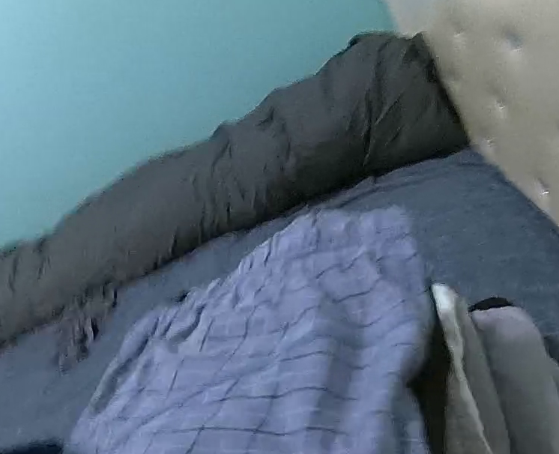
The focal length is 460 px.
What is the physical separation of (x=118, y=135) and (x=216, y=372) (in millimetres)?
1170

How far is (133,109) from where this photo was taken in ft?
3.867

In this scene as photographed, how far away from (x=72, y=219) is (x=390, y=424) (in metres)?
1.187

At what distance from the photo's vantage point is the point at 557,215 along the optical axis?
482mm

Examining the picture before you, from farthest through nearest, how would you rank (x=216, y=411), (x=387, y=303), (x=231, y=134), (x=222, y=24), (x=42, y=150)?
(x=42, y=150) > (x=222, y=24) > (x=231, y=134) > (x=387, y=303) > (x=216, y=411)

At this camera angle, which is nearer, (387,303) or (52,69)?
(387,303)

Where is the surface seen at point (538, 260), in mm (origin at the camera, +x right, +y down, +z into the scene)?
(287, 25, 463)

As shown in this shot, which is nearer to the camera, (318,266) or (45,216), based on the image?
(318,266)

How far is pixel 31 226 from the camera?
4.296 ft

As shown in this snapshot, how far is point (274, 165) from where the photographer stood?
0.863 metres

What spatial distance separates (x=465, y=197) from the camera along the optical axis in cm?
65.6

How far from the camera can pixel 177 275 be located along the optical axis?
92.7cm

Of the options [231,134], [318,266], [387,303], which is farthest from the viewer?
[231,134]

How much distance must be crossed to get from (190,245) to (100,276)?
24.0 cm

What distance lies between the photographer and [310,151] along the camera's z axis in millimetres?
827

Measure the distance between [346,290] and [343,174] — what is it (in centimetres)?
69.3

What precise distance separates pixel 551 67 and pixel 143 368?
422 mm

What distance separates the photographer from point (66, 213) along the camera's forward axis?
129.6 centimetres

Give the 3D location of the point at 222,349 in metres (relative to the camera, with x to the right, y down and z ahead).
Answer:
(-0.022, 0.045, 0.171)

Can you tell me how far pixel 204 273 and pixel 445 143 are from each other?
0.497m

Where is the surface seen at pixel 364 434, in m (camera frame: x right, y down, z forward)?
(0.023, 0.057, 0.117)

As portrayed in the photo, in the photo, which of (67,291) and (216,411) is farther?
(67,291)

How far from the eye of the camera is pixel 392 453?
11.2cm
